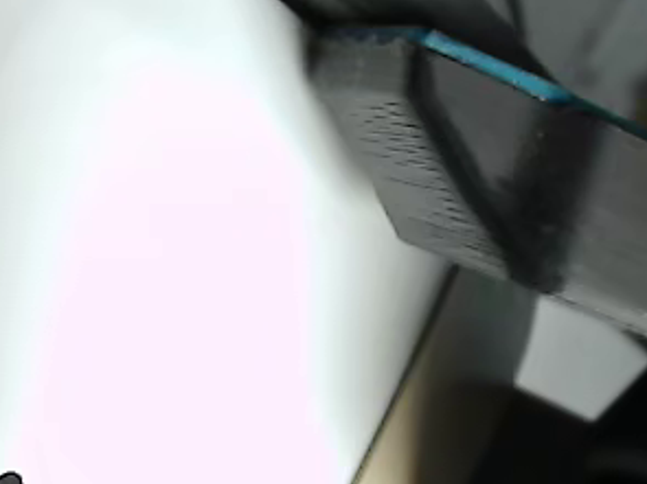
(1) Along the viewing direction, how far away is the surface at x=378, y=287? (Unit: cm) Return JSON.
Solution: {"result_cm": 19.5}
(2) Depth estimate for the white panel at x=167, y=301, please. (Unit: cm) Return JSON.
Solution: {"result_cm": 16.2}
(3) How far into the scene is the surface at x=200, y=198, counting from the camera? (Unit: cm) Return JSON.
Solution: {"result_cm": 16.0}
(4) Judging by depth only, is the surface at x=18, y=303 nearer to the viewer than the surface at x=468, y=471? Return JSON.
Solution: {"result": true}
(5) How far is the surface at x=507, y=130 to the white panel at x=167, y=301? (Unit: cm) Return JSON.
Solution: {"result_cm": 4.2}
(6) Let me know the depth of the surface at x=507, y=130. (Unit: cm) Return JSON.
Solution: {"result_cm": 14.5}
